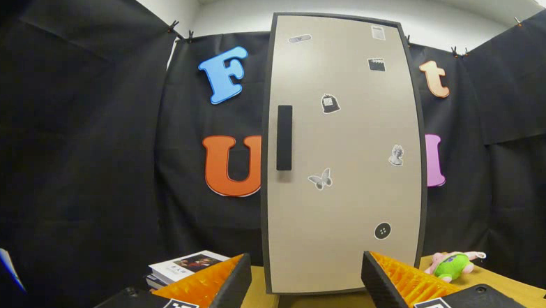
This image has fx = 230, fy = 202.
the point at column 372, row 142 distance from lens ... 45 cm
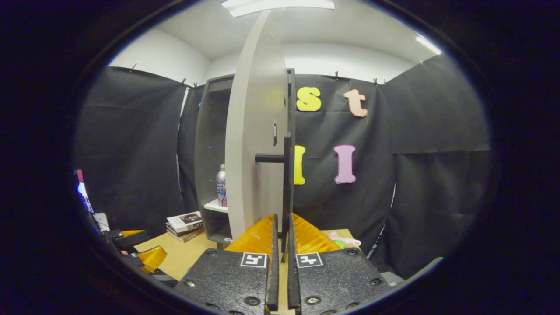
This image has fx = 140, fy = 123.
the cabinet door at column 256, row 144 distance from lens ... 20 cm
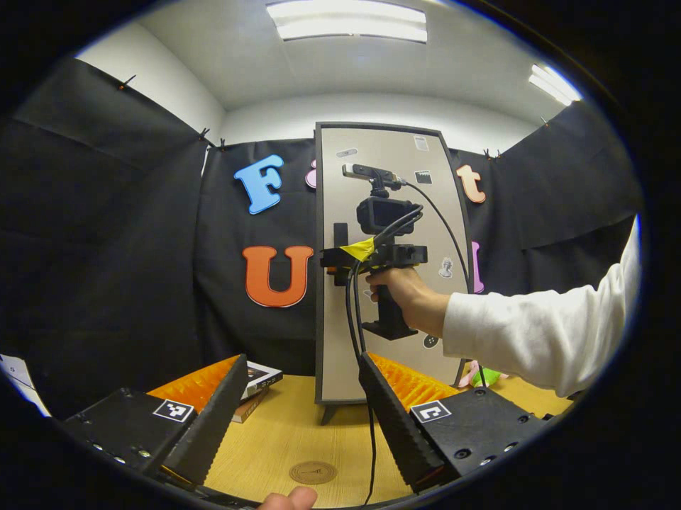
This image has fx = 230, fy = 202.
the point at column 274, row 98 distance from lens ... 165 cm
